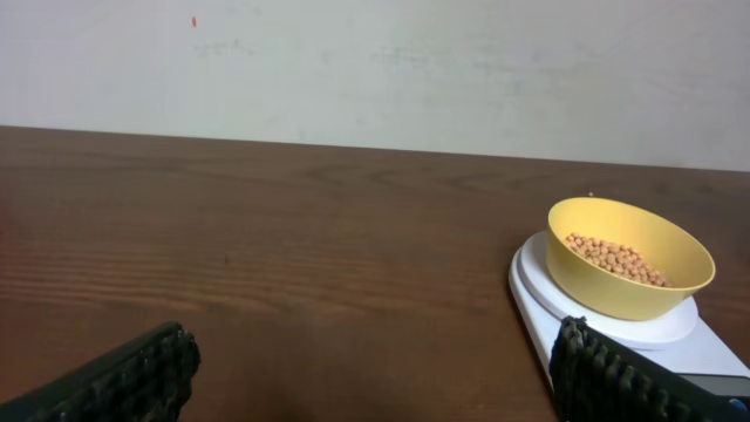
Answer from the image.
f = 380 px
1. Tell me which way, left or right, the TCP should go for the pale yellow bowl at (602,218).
right
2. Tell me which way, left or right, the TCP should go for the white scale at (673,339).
right
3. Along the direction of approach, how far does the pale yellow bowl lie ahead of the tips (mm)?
241
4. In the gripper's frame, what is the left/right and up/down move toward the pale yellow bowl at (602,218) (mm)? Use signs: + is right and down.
(208, 88)
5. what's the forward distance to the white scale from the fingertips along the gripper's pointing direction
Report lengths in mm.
135
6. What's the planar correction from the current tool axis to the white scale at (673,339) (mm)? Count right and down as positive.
(216, 132)
